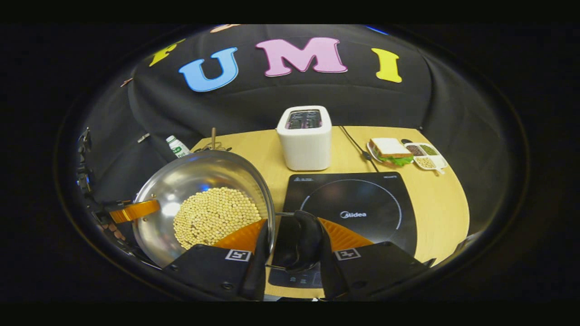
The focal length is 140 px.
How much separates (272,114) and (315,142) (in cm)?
44.8

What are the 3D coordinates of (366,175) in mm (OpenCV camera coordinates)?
(174, 5, 278)

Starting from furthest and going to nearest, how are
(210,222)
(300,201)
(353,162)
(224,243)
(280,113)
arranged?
1. (280,113)
2. (353,162)
3. (300,201)
4. (210,222)
5. (224,243)

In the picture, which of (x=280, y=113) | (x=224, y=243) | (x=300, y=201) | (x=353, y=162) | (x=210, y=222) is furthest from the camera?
(x=280, y=113)

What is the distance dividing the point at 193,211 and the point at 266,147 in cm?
39.2

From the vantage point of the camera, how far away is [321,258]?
7.7 centimetres

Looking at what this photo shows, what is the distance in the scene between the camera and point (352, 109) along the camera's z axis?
53.5 centimetres

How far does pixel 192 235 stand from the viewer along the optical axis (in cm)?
15.1

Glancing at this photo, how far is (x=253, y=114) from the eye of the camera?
2.053 feet

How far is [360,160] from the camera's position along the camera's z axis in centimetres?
36.8

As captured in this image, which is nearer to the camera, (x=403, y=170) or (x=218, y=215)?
(x=218, y=215)

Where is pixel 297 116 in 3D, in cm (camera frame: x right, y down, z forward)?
(1.9, -17.3, 33.6)

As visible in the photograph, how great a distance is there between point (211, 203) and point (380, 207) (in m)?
0.31

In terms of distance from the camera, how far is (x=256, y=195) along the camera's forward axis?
0.608 feet

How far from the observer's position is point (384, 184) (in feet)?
0.81

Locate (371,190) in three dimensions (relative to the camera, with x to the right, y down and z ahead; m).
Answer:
(0.169, 0.040, 0.245)

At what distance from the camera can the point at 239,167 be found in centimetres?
18.5

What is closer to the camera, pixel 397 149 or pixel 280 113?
pixel 397 149

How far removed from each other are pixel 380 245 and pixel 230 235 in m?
0.12

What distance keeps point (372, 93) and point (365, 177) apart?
514 millimetres

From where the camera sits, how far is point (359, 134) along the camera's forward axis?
47.0cm

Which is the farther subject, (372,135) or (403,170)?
(372,135)

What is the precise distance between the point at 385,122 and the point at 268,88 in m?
0.63
